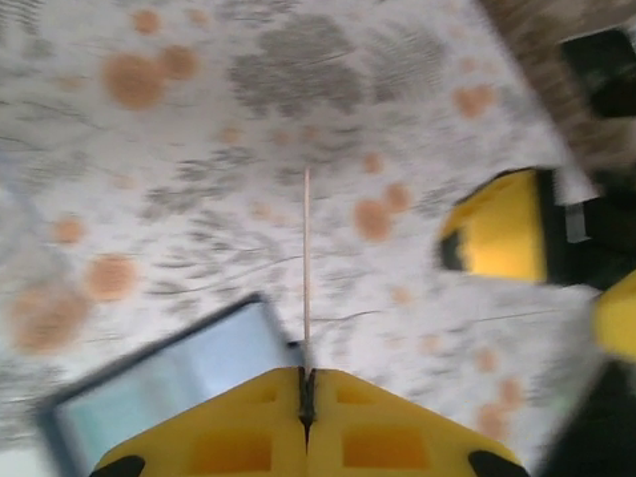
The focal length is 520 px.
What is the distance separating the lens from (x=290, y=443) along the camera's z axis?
0.223 feet

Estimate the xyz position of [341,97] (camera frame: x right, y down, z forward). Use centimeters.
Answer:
(2.1, -12.9, 46.8)

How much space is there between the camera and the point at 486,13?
654 mm

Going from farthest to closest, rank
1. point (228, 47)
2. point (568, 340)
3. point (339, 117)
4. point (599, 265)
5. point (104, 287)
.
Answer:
1. point (568, 340)
2. point (339, 117)
3. point (228, 47)
4. point (104, 287)
5. point (599, 265)

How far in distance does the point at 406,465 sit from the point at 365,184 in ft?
1.270

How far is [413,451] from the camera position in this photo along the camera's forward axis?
73mm

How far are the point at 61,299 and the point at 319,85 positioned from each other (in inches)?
11.02

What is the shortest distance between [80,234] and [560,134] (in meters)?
0.592

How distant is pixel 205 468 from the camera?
7.4 centimetres

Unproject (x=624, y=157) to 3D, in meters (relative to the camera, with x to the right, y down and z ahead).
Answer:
(0.393, -0.105, 0.672)

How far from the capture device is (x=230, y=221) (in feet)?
1.218

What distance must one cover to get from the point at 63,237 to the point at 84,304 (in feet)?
0.141

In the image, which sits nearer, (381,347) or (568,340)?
(381,347)

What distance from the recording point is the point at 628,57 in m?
0.202

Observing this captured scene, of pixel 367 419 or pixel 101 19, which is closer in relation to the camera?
pixel 367 419

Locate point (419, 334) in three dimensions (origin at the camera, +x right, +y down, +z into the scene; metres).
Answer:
(0.084, 0.079, 0.439)

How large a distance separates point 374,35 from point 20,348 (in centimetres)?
42.1

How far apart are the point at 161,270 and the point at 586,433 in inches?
16.55

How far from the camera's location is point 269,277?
1.233 feet

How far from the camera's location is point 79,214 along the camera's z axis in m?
0.314

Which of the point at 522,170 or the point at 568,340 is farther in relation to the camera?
the point at 568,340

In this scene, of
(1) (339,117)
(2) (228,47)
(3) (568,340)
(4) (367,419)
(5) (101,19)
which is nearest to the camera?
(4) (367,419)

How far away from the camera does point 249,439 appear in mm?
73
